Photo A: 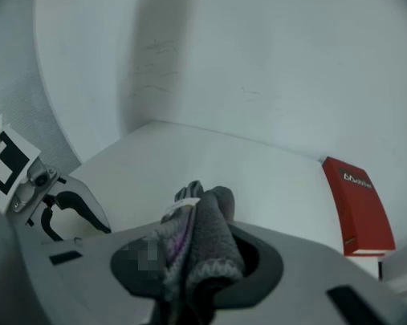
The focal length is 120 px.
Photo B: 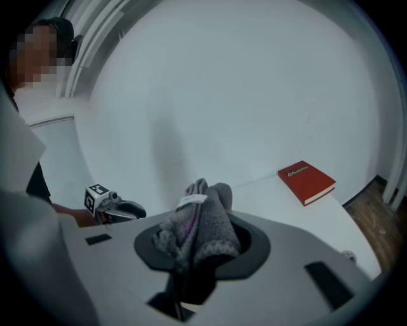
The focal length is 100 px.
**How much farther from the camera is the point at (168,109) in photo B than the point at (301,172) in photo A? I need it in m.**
0.279 m

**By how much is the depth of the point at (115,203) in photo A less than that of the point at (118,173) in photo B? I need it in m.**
0.673 m

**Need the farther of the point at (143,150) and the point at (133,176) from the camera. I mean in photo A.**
the point at (143,150)

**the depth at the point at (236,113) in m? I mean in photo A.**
0.343 m

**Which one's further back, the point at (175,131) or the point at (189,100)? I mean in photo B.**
the point at (175,131)

